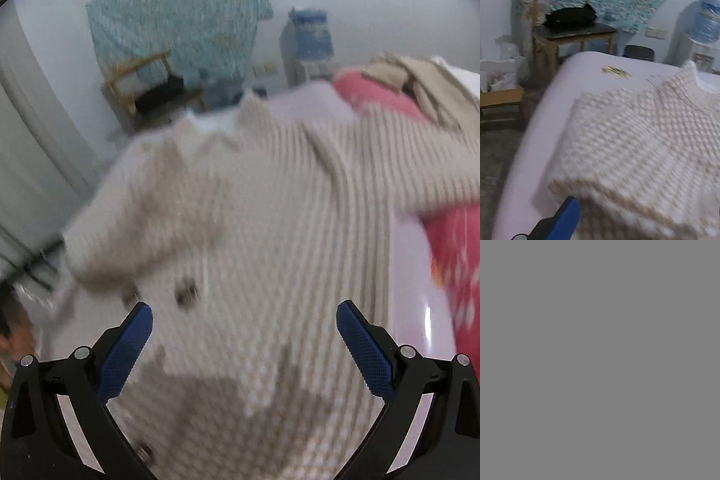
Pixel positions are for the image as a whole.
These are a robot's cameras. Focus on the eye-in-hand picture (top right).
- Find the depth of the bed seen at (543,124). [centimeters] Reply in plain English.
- Seen from the camera, the bed seen at (543,124) lies at a depth of 28.0 centimeters.
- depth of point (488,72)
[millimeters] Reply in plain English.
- The camera sees point (488,72) at a depth of 1118 millimeters.
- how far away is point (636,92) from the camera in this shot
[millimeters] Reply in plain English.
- Measured from the camera, point (636,92) is 339 millimeters away.
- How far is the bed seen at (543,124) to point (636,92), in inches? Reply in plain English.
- The direct distance between the bed seen at (543,124) and point (636,92) works out to 6.4 inches.
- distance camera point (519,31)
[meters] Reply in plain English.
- The estimated depth of point (519,31) from the camera is 1.449 meters.
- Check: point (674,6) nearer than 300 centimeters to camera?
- yes
